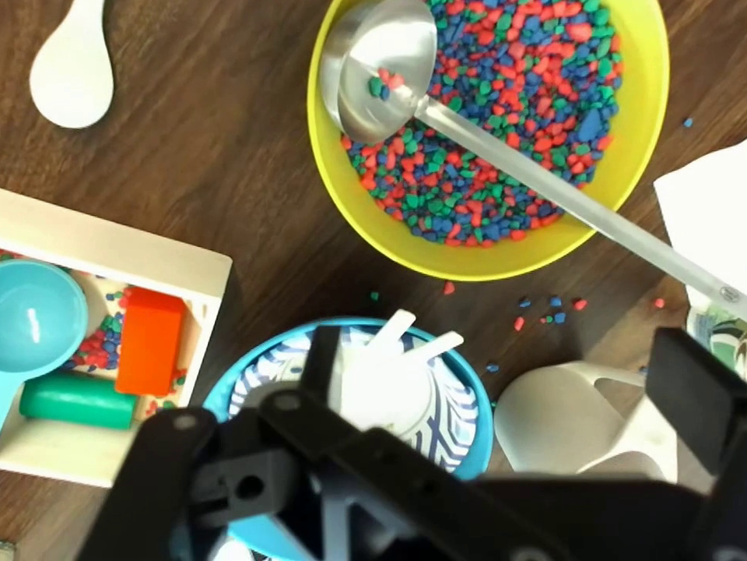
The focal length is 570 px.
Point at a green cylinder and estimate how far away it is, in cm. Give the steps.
Location: (65, 396)
Edge pixels: (75, 422), (81, 374)
Size in the image = sqrt((81 - 75)**2 + (422 - 374)**2) = 48 px
Physical size ~ 2.8 cm
Depth = focal length * physical size / size in the image = 570 * 2.8 / 48 = 33.2 cm
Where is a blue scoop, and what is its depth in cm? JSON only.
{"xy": [20, 306], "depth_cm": 30.8}
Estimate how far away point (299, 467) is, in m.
0.105
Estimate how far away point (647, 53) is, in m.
0.277
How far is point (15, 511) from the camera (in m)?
0.389
